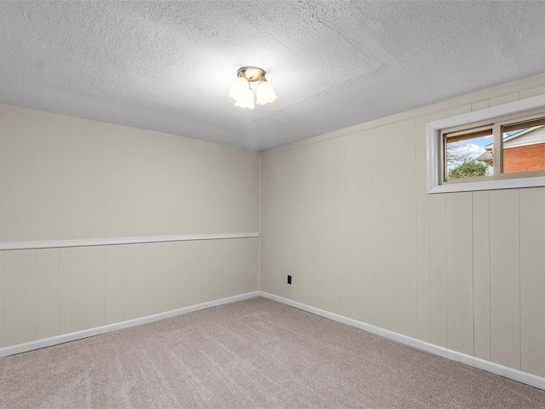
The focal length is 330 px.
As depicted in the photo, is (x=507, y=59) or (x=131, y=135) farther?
(x=131, y=135)

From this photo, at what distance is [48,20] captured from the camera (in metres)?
1.71

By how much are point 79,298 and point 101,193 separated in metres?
1.08

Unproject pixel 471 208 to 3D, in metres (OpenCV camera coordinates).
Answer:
(1.66, 0.04, 2.79)

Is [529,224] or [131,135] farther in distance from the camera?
[131,135]

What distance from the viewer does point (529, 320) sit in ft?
8.17

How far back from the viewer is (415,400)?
2.24 m

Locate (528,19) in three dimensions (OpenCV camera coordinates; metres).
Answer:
(1.35, -0.98, 1.78)

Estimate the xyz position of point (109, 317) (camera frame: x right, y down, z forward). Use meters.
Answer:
(-1.74, 1.20, 3.40)

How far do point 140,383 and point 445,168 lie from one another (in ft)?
10.3

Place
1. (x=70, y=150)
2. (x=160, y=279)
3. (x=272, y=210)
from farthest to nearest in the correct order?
(x=272, y=210), (x=160, y=279), (x=70, y=150)

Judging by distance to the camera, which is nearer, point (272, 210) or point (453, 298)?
point (453, 298)

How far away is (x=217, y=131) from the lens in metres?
3.84

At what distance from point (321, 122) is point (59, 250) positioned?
2.96 metres

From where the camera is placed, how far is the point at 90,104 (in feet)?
9.48

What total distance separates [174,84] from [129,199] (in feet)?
5.36

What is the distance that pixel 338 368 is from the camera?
2662mm

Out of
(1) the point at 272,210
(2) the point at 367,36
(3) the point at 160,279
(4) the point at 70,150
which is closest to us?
(2) the point at 367,36

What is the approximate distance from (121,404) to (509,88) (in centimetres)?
363

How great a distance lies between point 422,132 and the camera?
3.09 meters

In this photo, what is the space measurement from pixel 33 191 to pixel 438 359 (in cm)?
394

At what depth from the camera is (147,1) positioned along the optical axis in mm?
1575

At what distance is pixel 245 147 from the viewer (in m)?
4.72
